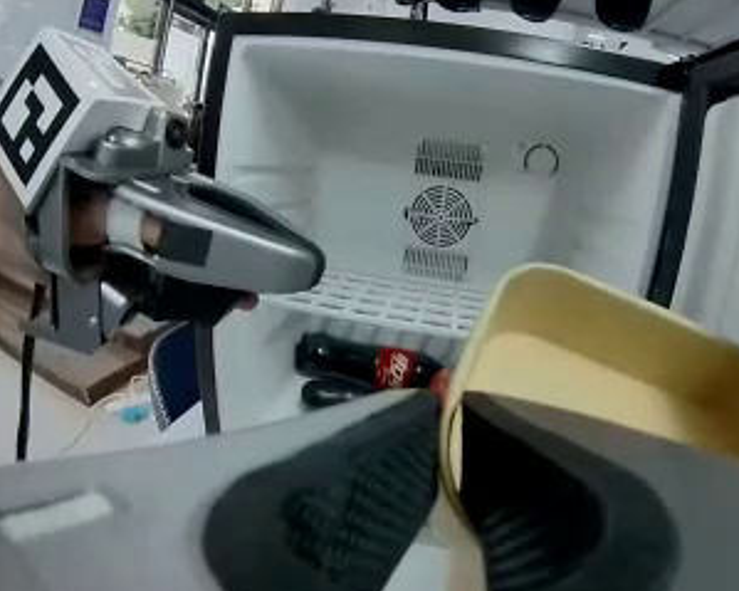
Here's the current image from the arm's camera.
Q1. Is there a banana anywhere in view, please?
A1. No, there isn't a banana in view.

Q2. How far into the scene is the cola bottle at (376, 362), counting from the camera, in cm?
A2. 52.3 cm

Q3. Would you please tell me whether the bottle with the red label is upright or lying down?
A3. Lying down

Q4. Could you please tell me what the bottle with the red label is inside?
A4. A small fridge

